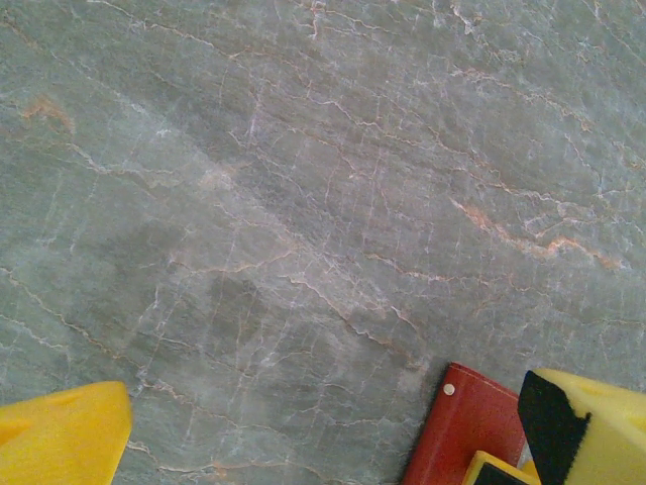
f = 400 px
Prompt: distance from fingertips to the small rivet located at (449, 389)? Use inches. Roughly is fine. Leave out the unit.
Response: 7

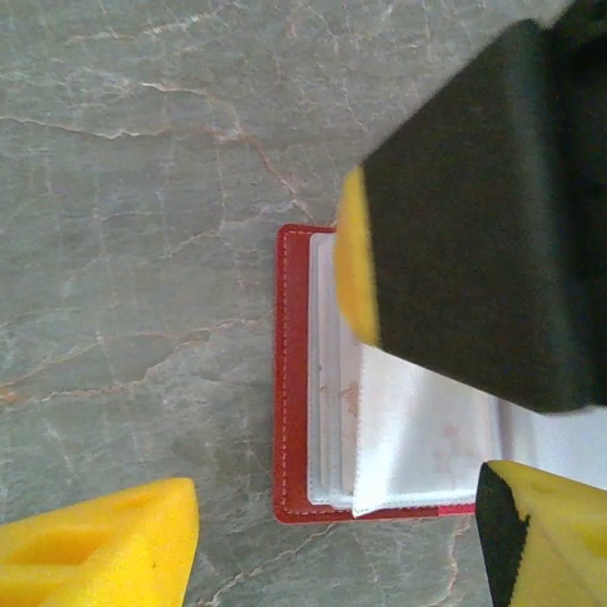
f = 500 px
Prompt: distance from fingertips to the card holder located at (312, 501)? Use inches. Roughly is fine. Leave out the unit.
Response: 3

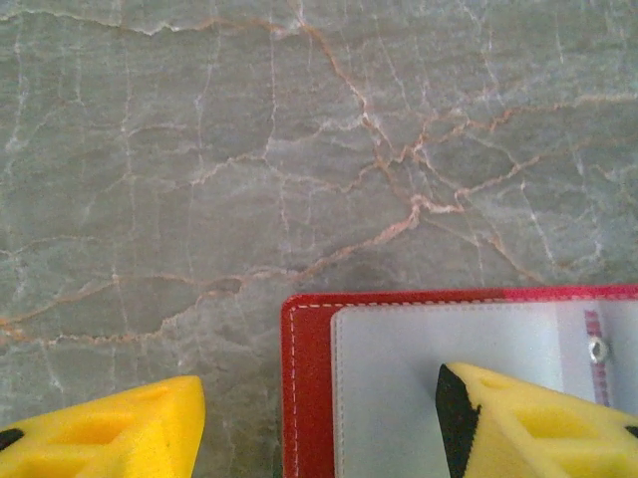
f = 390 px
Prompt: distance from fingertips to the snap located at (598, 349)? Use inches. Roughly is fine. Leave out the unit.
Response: 3

